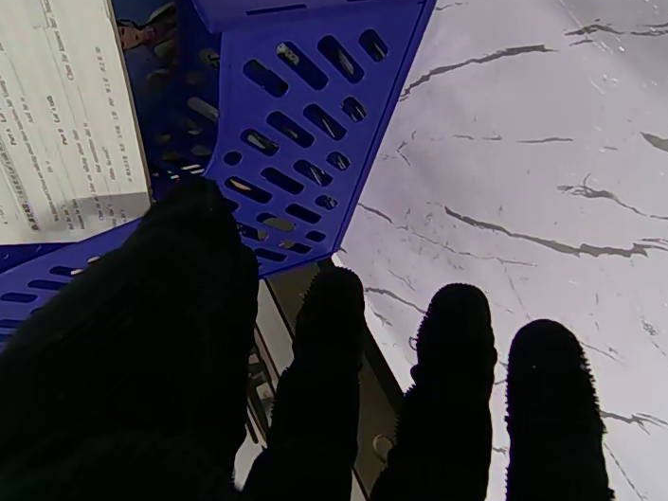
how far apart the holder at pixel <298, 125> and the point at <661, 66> approx. 19.2 centimeters
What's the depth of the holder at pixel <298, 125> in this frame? approx. 32.4 centimeters
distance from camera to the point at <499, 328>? approx. 31.1 centimeters
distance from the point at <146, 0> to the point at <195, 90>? approx. 7.1 centimeters
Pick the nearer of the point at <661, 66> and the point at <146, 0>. the point at <661, 66>
